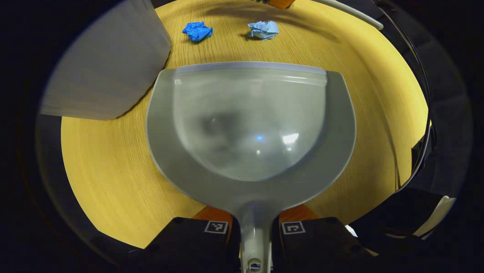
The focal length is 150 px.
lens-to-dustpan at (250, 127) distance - 14 centimetres
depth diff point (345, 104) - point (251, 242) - 5 centimetres
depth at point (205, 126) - 15 centimetres
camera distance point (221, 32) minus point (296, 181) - 5 centimetres
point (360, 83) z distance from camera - 15 centimetres
